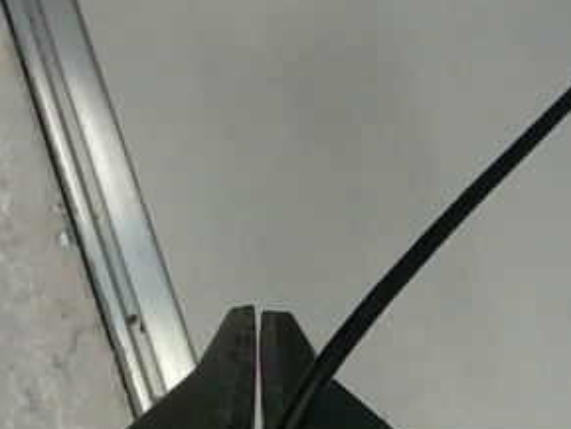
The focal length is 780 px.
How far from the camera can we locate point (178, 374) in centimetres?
40.6

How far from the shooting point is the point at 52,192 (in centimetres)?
41.0

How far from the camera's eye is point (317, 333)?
418 mm

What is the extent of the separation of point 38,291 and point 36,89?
0.11 metres

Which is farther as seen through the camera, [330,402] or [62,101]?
[62,101]

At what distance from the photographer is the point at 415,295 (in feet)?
1.40

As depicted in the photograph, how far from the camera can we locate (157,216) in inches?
16.49

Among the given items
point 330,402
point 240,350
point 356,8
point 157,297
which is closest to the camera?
point 330,402

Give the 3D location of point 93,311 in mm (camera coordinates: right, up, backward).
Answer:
(-100, -50, -403)

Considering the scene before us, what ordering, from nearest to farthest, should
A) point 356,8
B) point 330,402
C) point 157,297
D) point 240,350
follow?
point 330,402
point 240,350
point 157,297
point 356,8

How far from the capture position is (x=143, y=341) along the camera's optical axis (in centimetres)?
40.7

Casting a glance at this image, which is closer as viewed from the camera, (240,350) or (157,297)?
(240,350)

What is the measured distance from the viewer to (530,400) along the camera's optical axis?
1.389 feet

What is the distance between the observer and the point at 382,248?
1.404 ft

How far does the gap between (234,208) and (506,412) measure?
18.2 cm

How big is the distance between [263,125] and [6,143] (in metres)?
0.14

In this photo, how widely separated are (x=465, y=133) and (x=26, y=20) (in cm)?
25.5

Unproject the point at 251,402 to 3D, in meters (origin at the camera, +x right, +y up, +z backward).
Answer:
(-0.004, -0.023, -0.096)

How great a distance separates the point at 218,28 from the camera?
437 mm

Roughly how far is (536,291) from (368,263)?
0.09 meters

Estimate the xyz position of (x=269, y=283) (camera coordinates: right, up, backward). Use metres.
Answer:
(-0.009, -0.037, -0.419)

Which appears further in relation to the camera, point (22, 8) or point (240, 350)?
point (22, 8)

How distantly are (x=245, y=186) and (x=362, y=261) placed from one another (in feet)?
0.25
